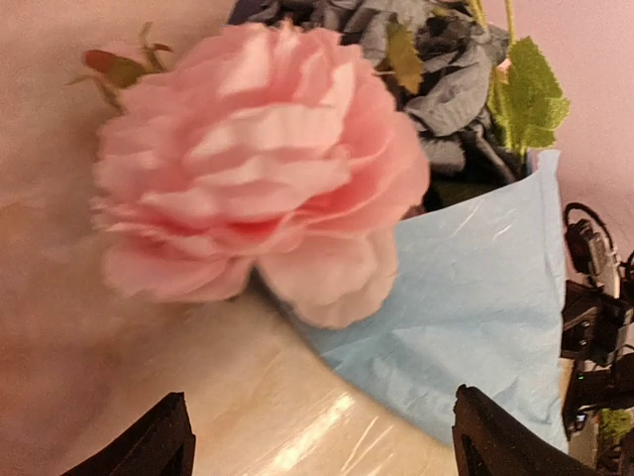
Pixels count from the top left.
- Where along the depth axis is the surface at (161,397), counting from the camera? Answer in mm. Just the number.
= 112
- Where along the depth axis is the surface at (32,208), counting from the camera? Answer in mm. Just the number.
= 97
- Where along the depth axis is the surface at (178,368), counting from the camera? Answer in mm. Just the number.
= 119
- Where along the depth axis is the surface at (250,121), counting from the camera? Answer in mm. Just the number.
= 70
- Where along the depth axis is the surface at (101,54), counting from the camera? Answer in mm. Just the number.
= 122
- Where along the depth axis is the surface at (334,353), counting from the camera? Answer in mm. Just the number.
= 156
